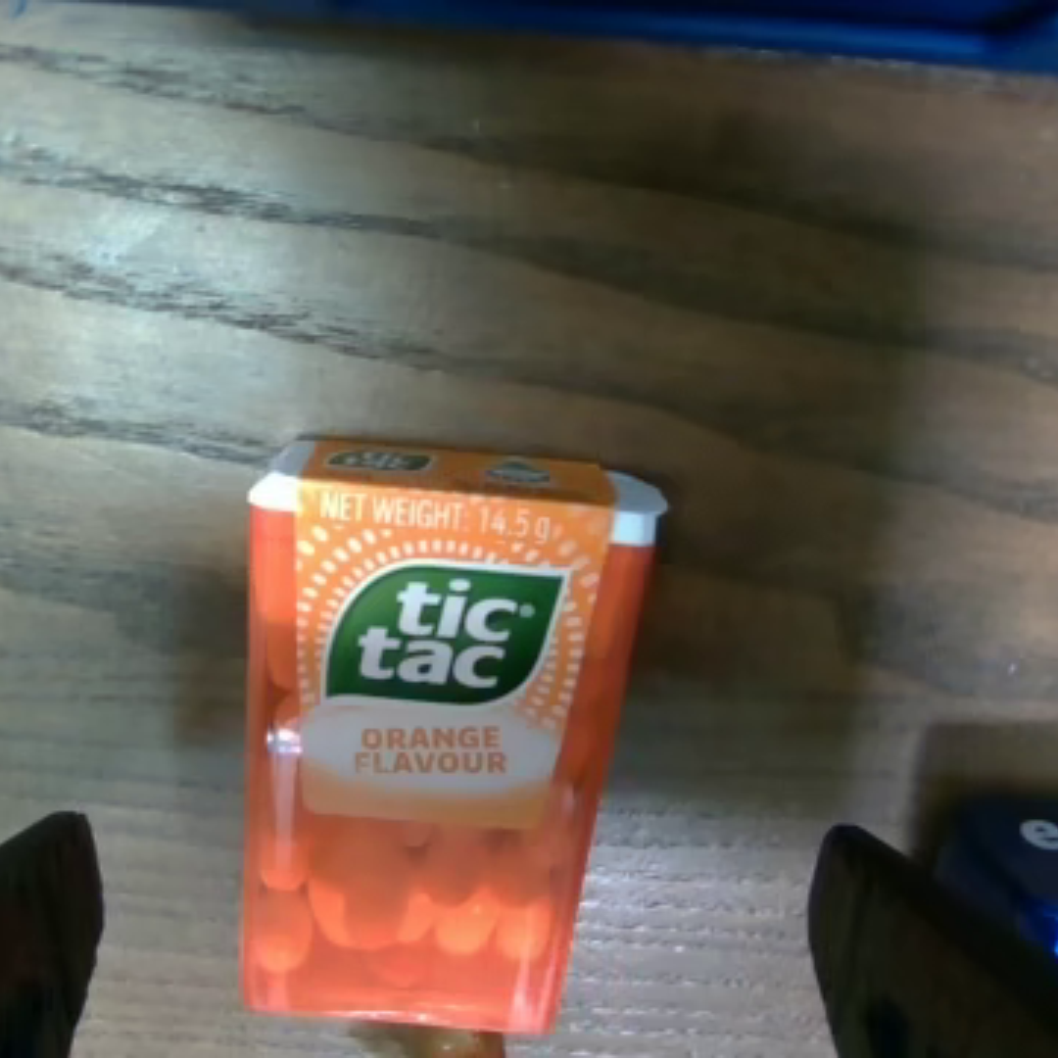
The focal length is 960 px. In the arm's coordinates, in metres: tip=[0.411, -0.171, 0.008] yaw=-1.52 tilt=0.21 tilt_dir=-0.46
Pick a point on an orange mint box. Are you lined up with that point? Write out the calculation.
Orange mint box: pixel (433, 747)
Where the gripper would land: (437, 866)
Error right in the image ≈ 0.000 m
Error up in the image ≈ 0.014 m
Image right, in the arm's axes = (cos(yaw), sin(yaw)) = (cos(-1.52), sin(-1.52)) = (0.051, -0.999)
Image up, in the arm's axes = (-sin(yaw), cos(yaw)) = (0.999, 0.051)
Move = error right · image right + error up · image up = 0.000 · (0.051, -0.999) + 0.014 · (0.999, 0.051) = (0.014, 0.001) m
New position = tip + move = (0.411, -0.171) + (0.014, 0.001) = (0.425, -0.170) m
Length of the move = √(0.014² + 0.001²) = 0.014 m
Lined up (within 0.02 m)? 0.014 < 0.02, so yes
